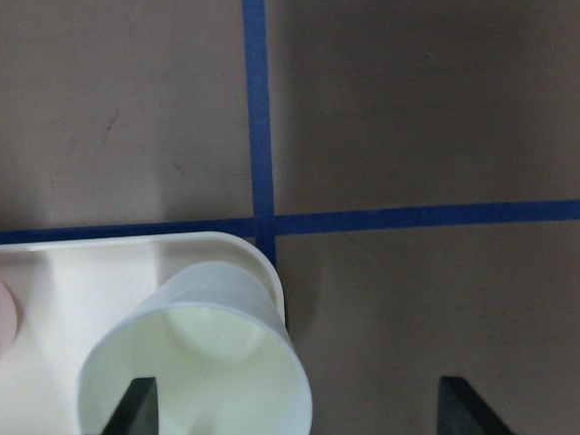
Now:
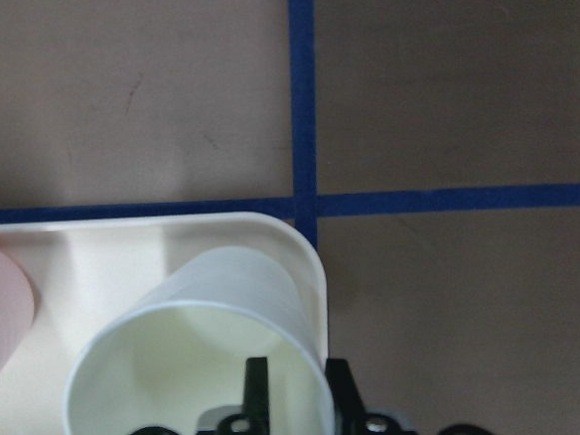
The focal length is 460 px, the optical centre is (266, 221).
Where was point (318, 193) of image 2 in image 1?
[275, 214]
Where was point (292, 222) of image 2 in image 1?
[253, 241]
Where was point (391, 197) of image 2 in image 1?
[341, 216]
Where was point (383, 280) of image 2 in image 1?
[337, 292]
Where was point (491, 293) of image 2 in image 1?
[433, 302]
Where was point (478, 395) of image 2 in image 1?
[427, 397]
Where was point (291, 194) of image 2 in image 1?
[251, 215]
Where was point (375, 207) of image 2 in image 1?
[327, 225]
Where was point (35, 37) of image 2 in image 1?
[22, 79]
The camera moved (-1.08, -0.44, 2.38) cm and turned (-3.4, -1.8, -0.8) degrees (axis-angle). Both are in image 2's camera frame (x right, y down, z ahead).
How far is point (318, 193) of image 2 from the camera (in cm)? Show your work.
Same point in image 1: (275, 214)
Lens distortion: small
Corrected for the turn = (275, 214) rotated by (3.4, 1.8, 0.8) degrees = (290, 187)
Disparity in x = 290 − 318 = -28 px
Pixels from centre = 290 − 266 = 24 px
Depth = (focal length × move right − pixels from centre × move ahead) ÷ disparity = (460 × (-1.08) − 24 × 2.38) ÷ (-28) = (-496.8 − 57.12) ÷ (-28) = -553.92 ÷ (-28) = 19.8 cm
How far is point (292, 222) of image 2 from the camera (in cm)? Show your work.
Same point in image 1: (253, 241)
Lens distortion: small
Corrected for the turn = (253, 241) rotated by (3.4, 1.8, 0.8) degrees = (267, 214)
Disparity in x = 267 − 292 = -25 px
Pixels from centre = 267 − 266 = 1 px
Depth = (focal length × move right − pixels from centre × move ahead) ÷ disparity = (460 × (-1.08) − 1 × 2.38) ÷ (-25) = (-496.8 − 2.38) ÷ (-25) = -499.18 ÷ (-25) = 20.0 cm
